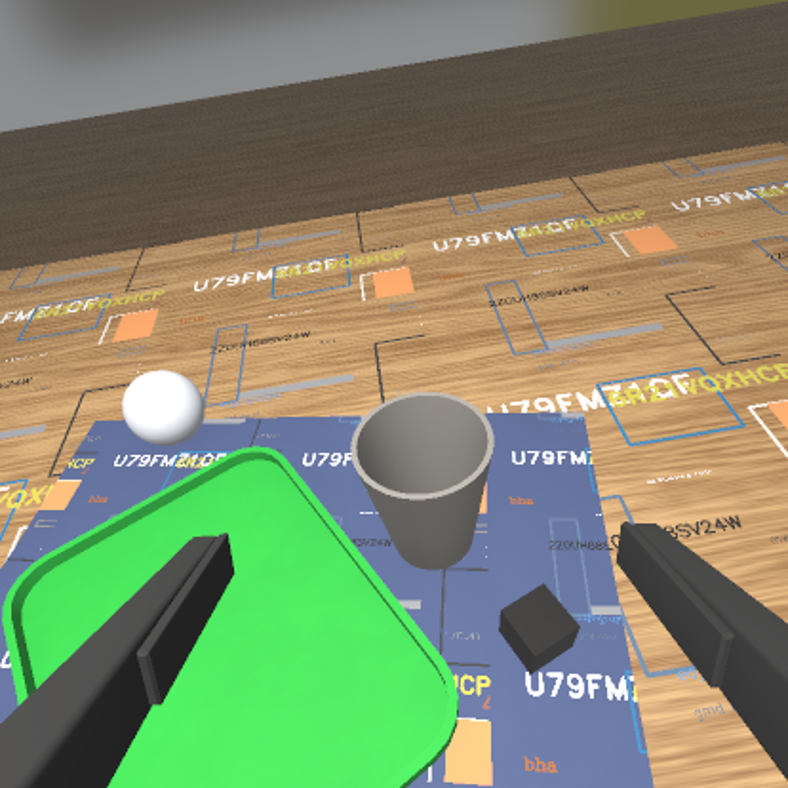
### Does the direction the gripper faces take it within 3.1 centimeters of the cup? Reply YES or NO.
NO

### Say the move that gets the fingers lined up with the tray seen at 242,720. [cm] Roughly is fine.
Left by 9 centimeters; down by 16 centimeters

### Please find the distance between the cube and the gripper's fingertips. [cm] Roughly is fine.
Approx. 17 centimeters

